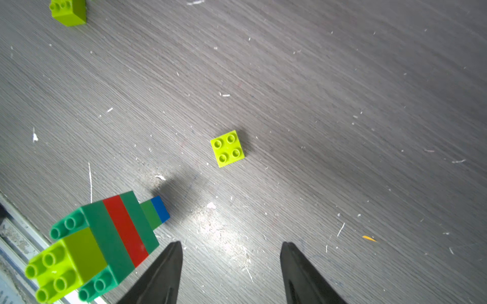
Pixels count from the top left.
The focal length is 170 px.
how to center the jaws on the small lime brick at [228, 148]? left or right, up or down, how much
10 mm left; 6 mm up
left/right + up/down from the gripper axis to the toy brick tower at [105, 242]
102 mm left; 29 mm down
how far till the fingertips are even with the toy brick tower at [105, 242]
26 mm
